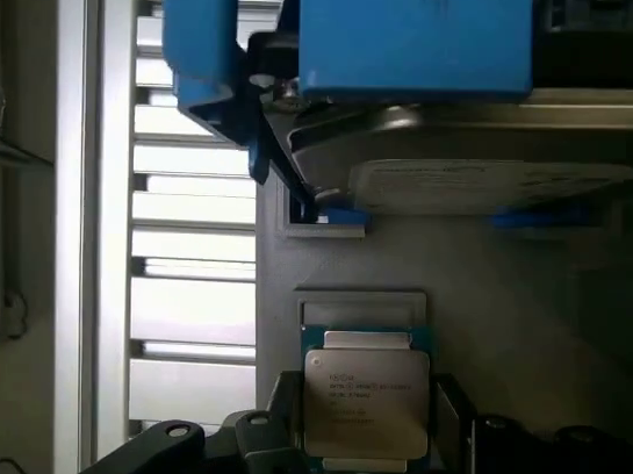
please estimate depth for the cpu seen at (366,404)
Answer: 14.3cm
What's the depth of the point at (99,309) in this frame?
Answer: 22.0cm
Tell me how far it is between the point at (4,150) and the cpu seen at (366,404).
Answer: 44.6cm
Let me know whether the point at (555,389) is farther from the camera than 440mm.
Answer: No
